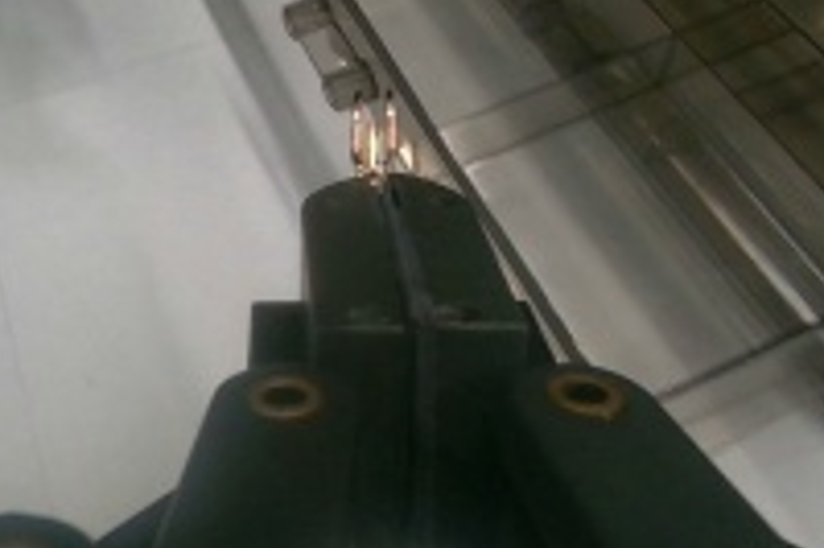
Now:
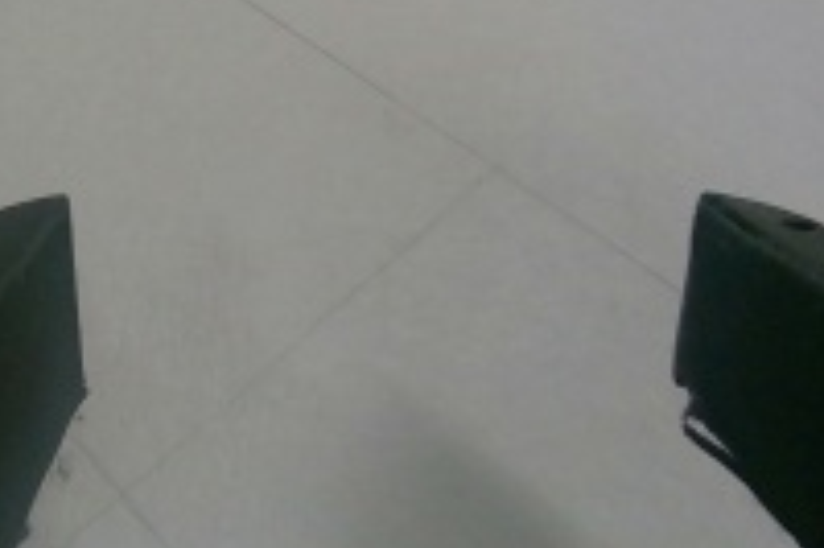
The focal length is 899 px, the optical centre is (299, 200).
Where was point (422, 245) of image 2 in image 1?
out of view
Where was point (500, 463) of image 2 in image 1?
out of view
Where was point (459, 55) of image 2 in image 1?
out of view
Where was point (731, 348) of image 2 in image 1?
on the gripper
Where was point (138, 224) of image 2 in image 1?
out of view
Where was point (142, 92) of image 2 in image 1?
out of view
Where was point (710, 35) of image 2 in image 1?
out of view
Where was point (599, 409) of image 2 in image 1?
out of view
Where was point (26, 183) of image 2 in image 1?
out of view
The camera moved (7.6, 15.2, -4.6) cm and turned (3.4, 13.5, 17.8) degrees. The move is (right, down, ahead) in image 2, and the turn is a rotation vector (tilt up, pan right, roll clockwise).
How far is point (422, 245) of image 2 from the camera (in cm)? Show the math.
In image 1: out of view, so can't triangulate
Depth by eye ≈ 16.8 cm
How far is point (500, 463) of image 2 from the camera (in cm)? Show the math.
In image 1: out of view, so can't triangulate
Depth by eye ≈ 14.3 cm
